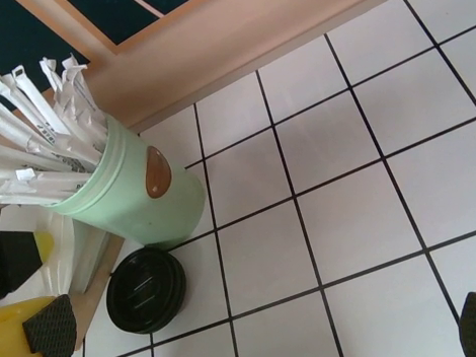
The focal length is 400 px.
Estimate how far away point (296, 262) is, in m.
0.397
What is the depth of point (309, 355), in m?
0.354
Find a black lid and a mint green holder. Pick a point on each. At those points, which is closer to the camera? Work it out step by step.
Black lid: pixel (146, 295), depth ≈ 44.1 cm
Mint green holder: pixel (113, 204), depth ≈ 37.6 cm
Compare the depths: 37.6 < 44.1
Answer: mint green holder
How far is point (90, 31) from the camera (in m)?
0.485
